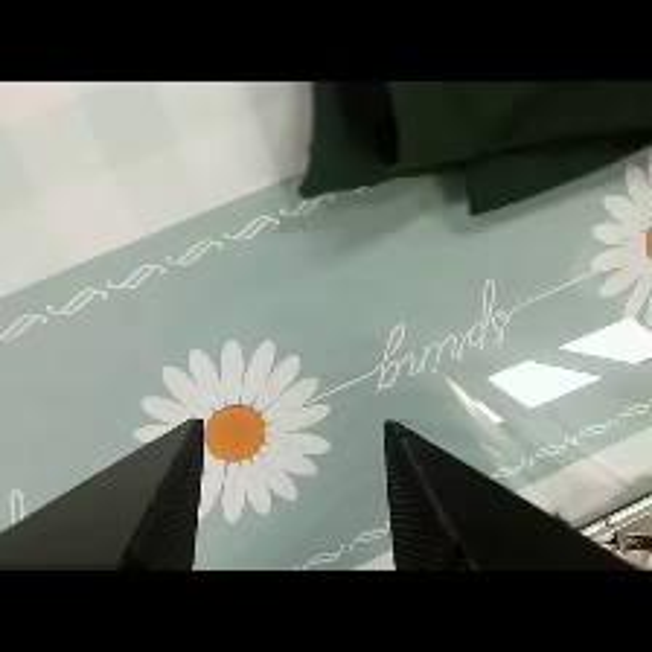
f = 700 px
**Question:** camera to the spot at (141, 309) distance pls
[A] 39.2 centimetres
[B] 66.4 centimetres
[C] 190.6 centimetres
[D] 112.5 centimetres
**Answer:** [A] 39.2 centimetres

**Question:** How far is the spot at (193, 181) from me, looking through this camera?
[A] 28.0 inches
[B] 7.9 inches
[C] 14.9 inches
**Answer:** [C] 14.9 inches

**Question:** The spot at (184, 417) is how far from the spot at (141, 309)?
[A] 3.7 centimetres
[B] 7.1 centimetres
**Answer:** [B] 7.1 centimetres

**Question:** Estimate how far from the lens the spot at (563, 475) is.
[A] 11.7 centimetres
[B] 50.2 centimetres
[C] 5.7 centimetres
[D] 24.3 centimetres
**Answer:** [B] 50.2 centimetres

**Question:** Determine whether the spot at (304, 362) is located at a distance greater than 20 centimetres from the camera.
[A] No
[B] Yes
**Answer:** [B] Yes

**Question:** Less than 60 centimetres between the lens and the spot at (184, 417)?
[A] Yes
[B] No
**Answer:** [A] Yes

